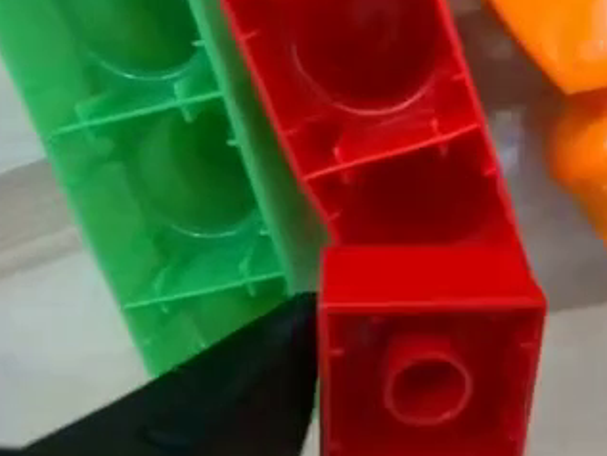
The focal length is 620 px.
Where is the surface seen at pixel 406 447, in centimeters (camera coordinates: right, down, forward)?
(1.5, 3.2, 8.9)

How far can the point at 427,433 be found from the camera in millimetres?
88

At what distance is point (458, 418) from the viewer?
0.284 ft

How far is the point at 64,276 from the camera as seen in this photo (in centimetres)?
16.9

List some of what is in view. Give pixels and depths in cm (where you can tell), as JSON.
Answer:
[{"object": "long green plastic block", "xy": [121, 85]}, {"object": "small red plastic block", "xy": [403, 307], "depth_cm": 8.2}]

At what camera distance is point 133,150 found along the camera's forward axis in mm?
117

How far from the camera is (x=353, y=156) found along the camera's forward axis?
98 millimetres

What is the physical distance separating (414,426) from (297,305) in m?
0.026

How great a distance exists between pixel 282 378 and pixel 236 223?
4.6 cm

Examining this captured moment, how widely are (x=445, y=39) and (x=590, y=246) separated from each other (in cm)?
7.5

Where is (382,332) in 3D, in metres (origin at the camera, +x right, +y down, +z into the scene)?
(0.011, 0.014, 0.085)

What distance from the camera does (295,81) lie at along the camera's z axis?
0.101 m

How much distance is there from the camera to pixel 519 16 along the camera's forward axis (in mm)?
91

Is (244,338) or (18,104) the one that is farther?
(18,104)

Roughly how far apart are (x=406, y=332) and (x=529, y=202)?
0.072 metres

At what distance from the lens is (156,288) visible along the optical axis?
11.9 centimetres

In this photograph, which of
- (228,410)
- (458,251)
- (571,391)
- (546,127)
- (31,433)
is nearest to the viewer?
(228,410)

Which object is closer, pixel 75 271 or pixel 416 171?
pixel 416 171
